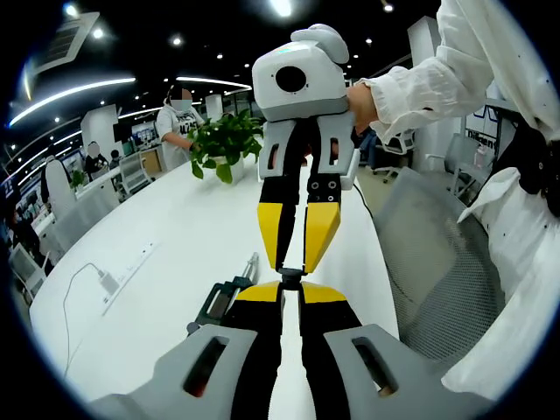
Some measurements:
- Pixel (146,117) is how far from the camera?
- about 406.9 centimeters
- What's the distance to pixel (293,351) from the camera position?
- about 20.2 centimeters
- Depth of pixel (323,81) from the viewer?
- about 11.6 centimeters
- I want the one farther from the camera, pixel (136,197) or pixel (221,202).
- pixel (136,197)
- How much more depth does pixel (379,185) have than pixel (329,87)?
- about 198.6 centimeters
